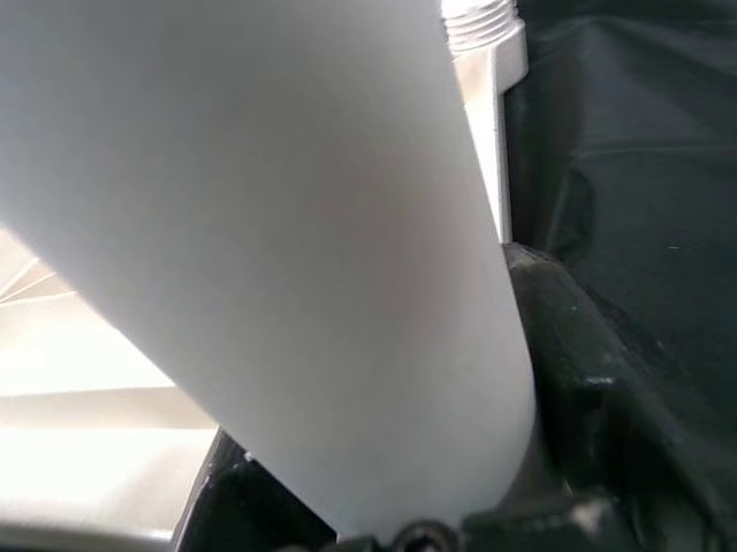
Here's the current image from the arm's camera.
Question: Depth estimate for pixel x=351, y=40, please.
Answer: 4.6 centimeters.

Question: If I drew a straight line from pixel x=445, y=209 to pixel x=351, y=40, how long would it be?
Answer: 2.2 centimeters.

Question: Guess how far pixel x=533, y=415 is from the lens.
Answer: 6.2 centimeters.

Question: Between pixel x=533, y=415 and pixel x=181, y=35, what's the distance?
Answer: 5.9 centimeters.

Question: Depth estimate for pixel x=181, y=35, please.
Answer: 4.1 centimeters.

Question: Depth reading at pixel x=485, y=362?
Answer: 5.5 centimeters.

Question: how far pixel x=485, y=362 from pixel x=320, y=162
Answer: 3.0 centimeters.

